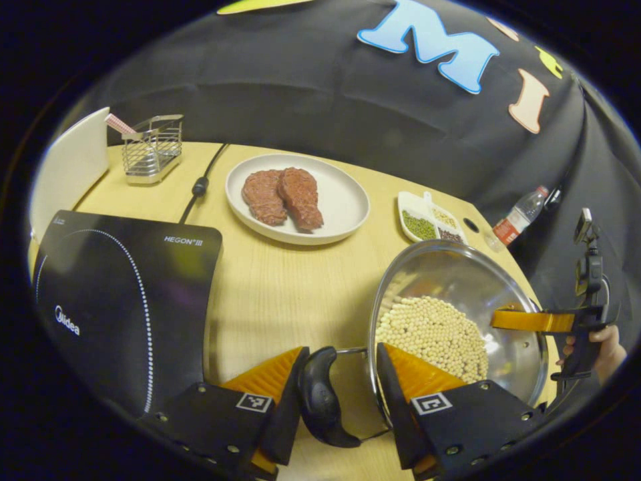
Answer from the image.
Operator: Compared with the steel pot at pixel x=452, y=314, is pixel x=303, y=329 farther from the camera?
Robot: Nope.
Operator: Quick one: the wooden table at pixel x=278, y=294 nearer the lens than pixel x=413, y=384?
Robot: Nope.
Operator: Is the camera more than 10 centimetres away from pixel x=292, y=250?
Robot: Yep.
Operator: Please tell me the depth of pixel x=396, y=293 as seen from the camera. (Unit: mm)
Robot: 197 millimetres.
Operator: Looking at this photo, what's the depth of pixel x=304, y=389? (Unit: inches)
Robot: 3.3 inches.
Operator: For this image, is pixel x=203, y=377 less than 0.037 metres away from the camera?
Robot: Nope.
